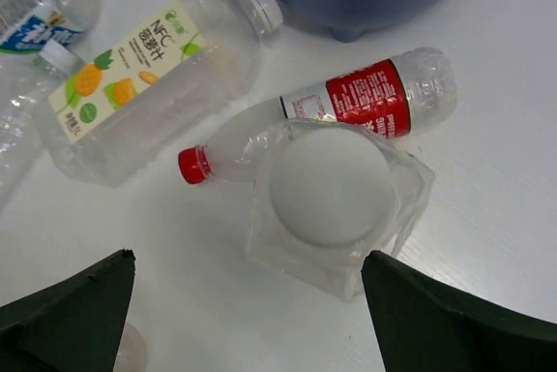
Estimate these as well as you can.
**Question:** If the picture were mirrored top-to-bottom, would the wide white cap @ (x=259, y=3) then sit nearer the top edge than the bottle @ (x=403, y=93)?
**Answer:** no

**Question:** Sweeping upward from the bottom border of the picture, would the wide white cap @ (x=259, y=3) be reached before the bottle @ (x=403, y=93)?
**Answer:** no

**Question:** Moving the bottle @ (x=403, y=93) which way, right or left, would make it less off-centre in the picture?
**Answer:** left

**Question:** To start with the rightmost of the two items in the image, which should the arm pick up, the bottle @ (x=403, y=93) or the wide white cap @ (x=259, y=3)?
**Answer:** the bottle

